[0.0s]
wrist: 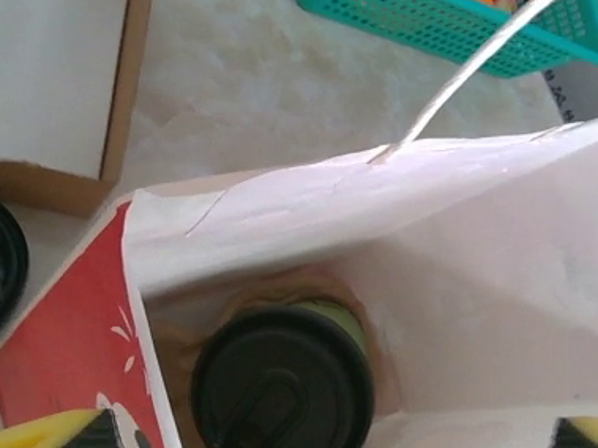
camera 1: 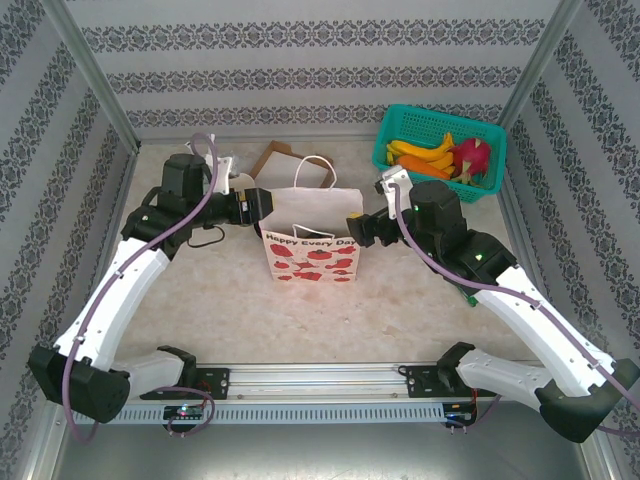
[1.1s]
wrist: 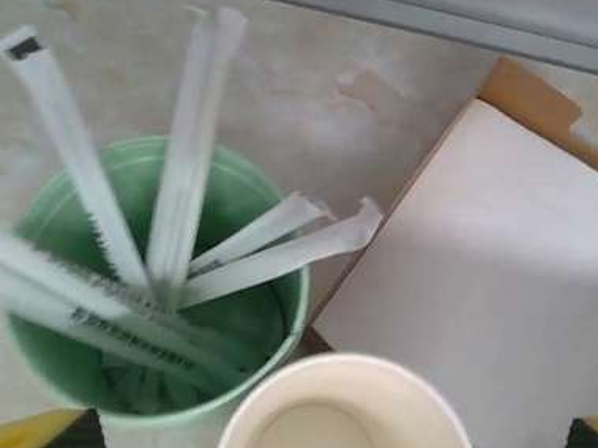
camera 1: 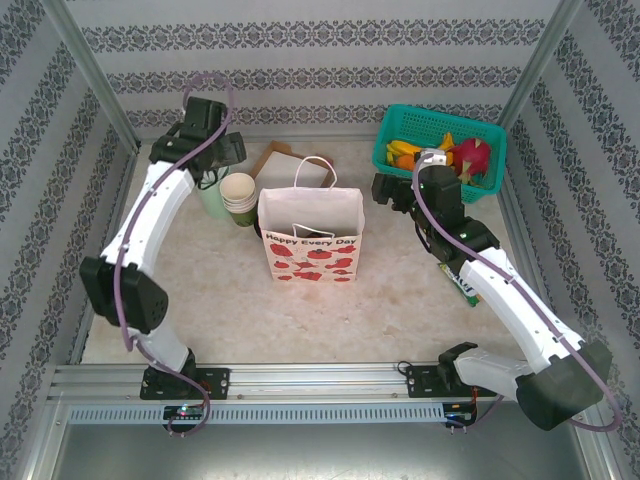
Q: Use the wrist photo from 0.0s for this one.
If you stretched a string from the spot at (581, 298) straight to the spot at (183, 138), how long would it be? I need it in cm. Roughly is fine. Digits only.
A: 29
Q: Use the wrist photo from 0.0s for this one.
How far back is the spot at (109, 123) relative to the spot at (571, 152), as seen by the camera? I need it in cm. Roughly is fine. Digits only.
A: 16
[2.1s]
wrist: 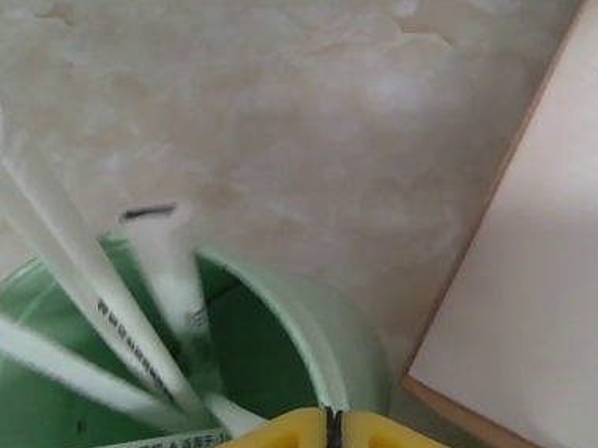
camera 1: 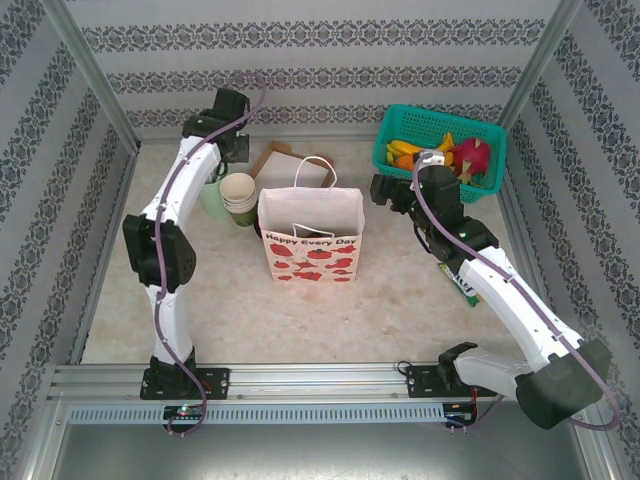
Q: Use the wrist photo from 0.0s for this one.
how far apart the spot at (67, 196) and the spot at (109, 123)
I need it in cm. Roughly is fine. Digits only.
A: 7
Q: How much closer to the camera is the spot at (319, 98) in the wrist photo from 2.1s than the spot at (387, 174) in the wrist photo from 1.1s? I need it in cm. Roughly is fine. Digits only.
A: 9
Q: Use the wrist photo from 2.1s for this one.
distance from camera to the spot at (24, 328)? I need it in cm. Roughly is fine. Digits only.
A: 16
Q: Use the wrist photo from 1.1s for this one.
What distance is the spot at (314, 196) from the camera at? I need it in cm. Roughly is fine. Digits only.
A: 40
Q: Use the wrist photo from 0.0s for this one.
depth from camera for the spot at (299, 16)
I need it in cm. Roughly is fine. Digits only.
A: 54
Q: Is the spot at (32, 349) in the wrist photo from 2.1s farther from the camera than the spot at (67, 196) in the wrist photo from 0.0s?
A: Nope
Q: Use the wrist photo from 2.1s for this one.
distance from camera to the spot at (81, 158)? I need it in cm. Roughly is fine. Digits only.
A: 34
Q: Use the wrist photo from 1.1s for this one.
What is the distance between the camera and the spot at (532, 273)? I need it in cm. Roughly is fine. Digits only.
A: 38
